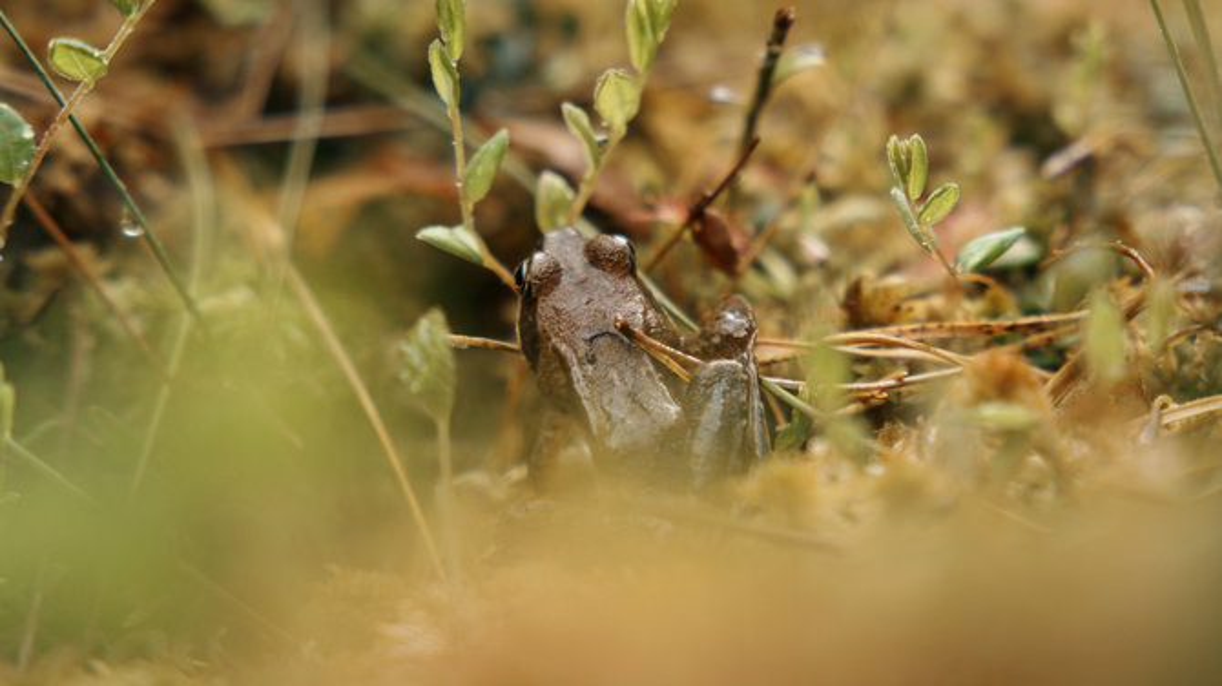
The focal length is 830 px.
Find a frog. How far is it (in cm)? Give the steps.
Pixel: (628, 374)
Edge pixels: (520, 265), (746, 467)
Size in pixels = √((746 - 520)² + (467 - 265)²) = 303 px
Actual size ≈ 3.5 cm
Distance from the camera = focal length × actual size / size in pixels = 830 × 3.5 / 303 = 9.6 cm
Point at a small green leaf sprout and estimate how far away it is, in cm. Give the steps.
Pixel: (936, 208)
Edge pixels: (887, 141), (985, 265)
Size in pixels = √((985 - 887)² + (265 - 141)²) = 158 px
Actual size ≈ 1.6 cm
Distance from the camera = focal length × actual size / size in pixels = 830 × 1.6 / 158 = 8.4 cm
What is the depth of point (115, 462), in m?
0.102
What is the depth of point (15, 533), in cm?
8.5
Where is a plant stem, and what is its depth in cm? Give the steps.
Pixel: (466, 197)
Edge pixels: (447, 57), (509, 289)
Size in pixels = √((509 - 447)² + (289 - 57)²) = 240 px
Actual size ≈ 2.6 cm
Distance from the camera = focal length × actual size / size in pixels = 830 × 2.6 / 240 = 9.0 cm
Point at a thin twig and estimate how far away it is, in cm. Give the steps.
Pixel: (703, 207)
Edge pixels: (646, 272), (757, 137)
Size in pixels = √((757 - 646)² + (272 - 137)²) = 175 px
Actual size ≈ 2.2 cm
Distance from the camera = focal length × actual size / size in pixels = 830 × 2.2 / 175 = 10.4 cm
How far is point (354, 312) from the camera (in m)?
0.126
